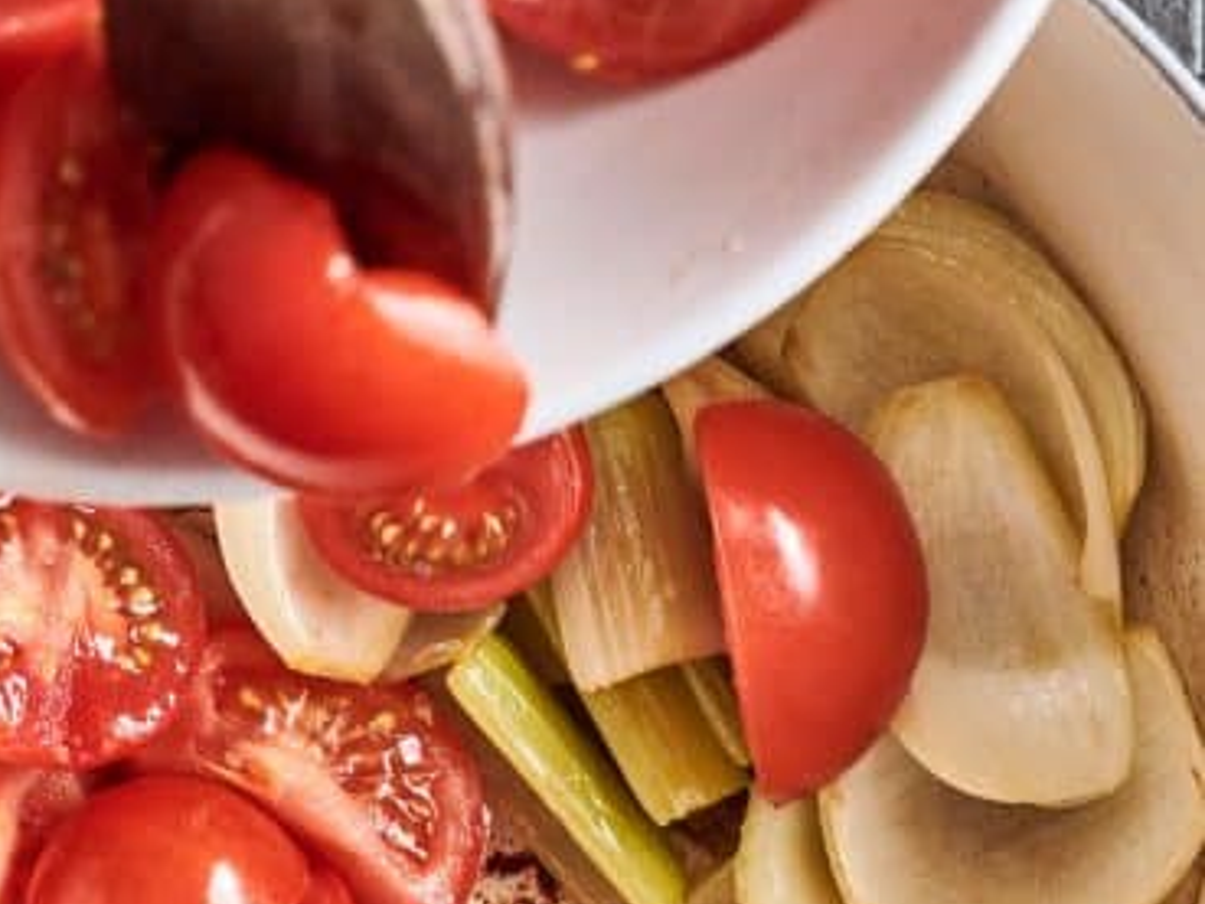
1. Edge to edge, how wide is the sliced tomato at (811,585)? A rough figure will do.
Approx. 3 cm.
2. What's the end-to-end length of the sliced tomato at (811,585)? A rough figure will do.
Approx. 5 cm.
3. Width across the chopped celery piece at (638,556), please. A rough figure will do.
Approx. 2 cm.
4. Determine the length of the onion wedge at (1000,611). A rough figure will do.
Approx. 7 cm.
